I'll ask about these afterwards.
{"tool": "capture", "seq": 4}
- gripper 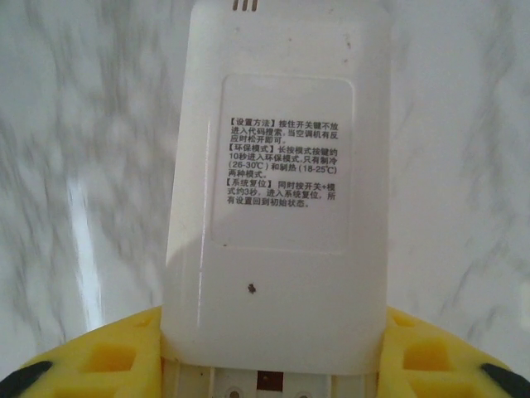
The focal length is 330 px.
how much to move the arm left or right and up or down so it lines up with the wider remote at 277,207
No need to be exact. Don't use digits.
right zero centimetres, then up four centimetres
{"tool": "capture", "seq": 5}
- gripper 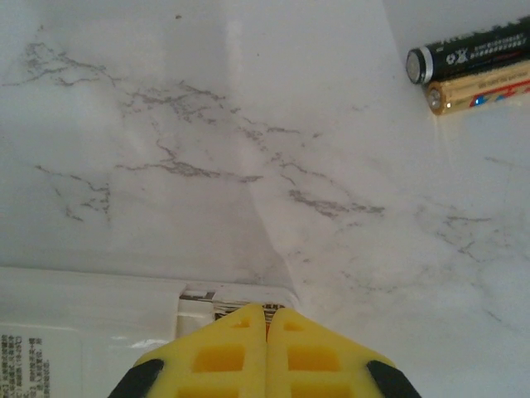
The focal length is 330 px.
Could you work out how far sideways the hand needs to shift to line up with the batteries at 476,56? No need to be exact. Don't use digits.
right six centimetres
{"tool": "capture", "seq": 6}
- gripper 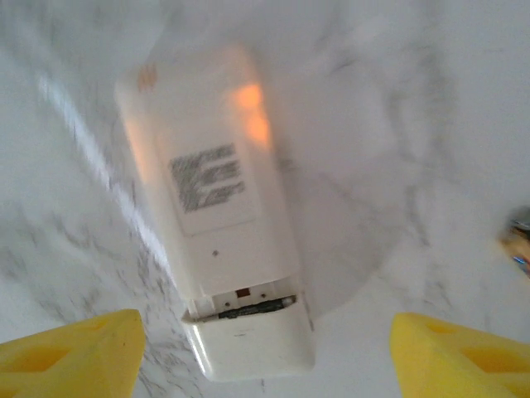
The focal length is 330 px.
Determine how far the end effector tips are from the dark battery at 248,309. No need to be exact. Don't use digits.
four centimetres
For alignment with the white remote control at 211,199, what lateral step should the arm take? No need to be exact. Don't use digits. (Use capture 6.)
left two centimetres
